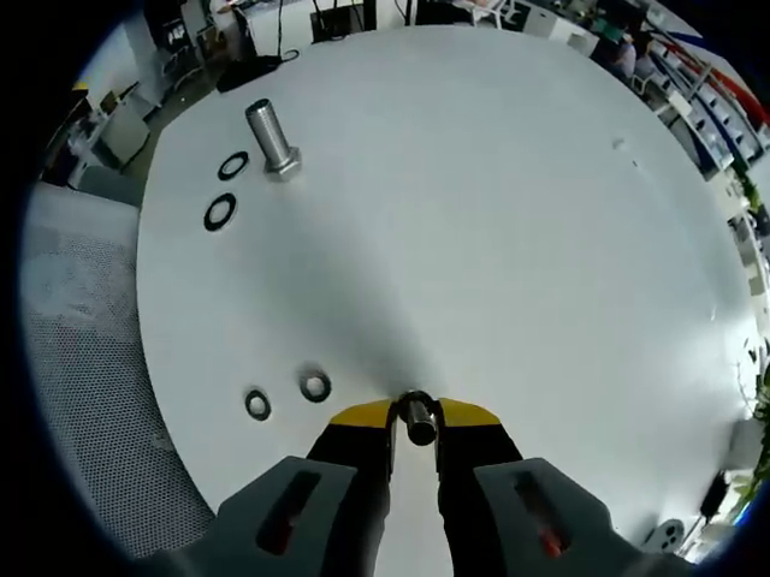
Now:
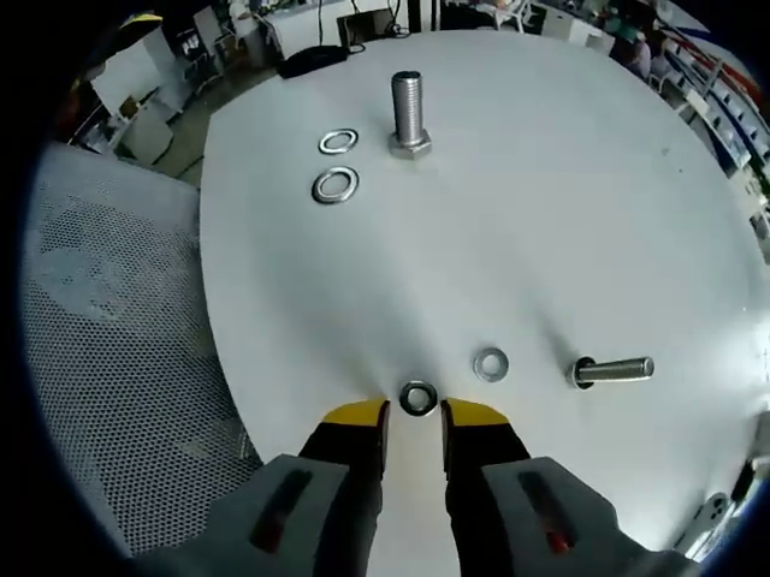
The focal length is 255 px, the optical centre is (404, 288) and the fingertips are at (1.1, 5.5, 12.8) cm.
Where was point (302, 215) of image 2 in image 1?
[197, 239]
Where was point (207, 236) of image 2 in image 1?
[140, 254]
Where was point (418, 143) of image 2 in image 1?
[285, 164]
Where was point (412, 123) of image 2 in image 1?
[275, 147]
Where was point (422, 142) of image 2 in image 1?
[289, 162]
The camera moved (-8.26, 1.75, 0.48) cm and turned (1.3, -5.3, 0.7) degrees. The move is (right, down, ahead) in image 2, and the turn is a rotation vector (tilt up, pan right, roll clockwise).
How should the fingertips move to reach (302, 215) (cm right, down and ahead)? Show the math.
In image 1: (197, 239)
Lens distortion: too large to triangulate
Depth by eye ≈ 16.3 cm
Right of the camera ≈ -7.1 cm
Down from the camera ≈ -5.1 cm
Offset = (right, down, depth) - fingertips = (-7.1, -5.1, 16.3) - (1.1, 5.5, 12.8) = (-8.2, -10.6, 3.5) cm
Between the fingers? no
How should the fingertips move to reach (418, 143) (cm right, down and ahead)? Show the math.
In image 1: (285, 164)
Lens distortion: too large to triangulate
Depth by eye ≈ 16.3 cm
Right of the camera ≈ 1.0 cm
Down from the camera ≈ -10.5 cm
Offset = (right, down, depth) - fingertips = (1.0, -10.5, 16.3) - (1.1, 5.5, 12.8) = (-0.1, -16.0, 3.5) cm
Between the fingers? no
